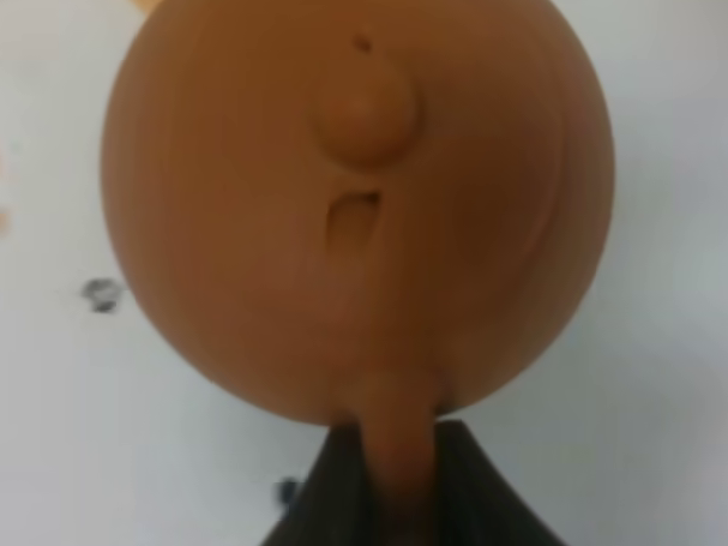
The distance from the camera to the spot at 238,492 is 8.6 inches.
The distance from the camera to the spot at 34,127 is 7.9 inches.
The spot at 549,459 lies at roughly 10.2 inches from the camera.
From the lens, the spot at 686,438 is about 11.0 inches away.
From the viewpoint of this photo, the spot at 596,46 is 10.5 inches away.
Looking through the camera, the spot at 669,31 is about 11.1 inches away.
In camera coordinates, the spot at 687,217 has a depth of 11.1 inches.
